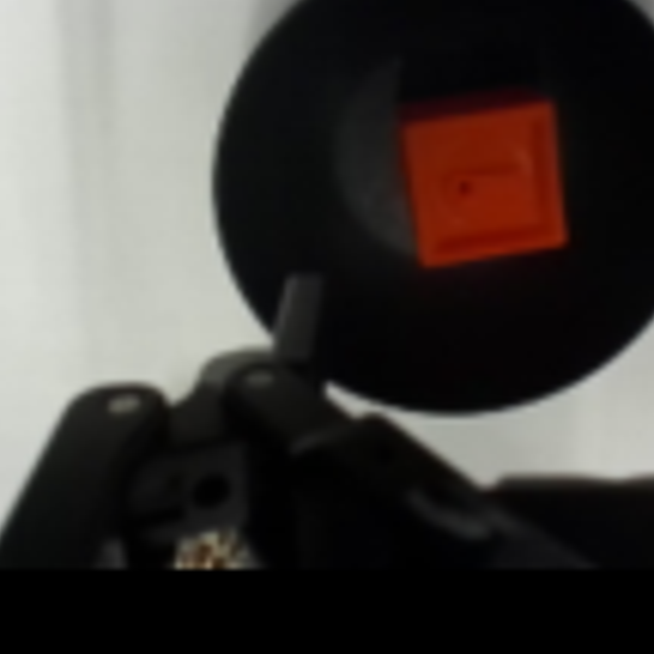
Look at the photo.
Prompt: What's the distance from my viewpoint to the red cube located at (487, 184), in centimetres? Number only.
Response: 26

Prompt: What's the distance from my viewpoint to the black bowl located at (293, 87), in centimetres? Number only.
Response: 27

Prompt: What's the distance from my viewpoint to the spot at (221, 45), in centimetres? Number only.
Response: 29

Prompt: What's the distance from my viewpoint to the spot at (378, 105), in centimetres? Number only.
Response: 29

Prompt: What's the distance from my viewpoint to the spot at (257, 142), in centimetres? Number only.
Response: 27

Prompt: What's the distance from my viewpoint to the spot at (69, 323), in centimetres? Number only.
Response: 35

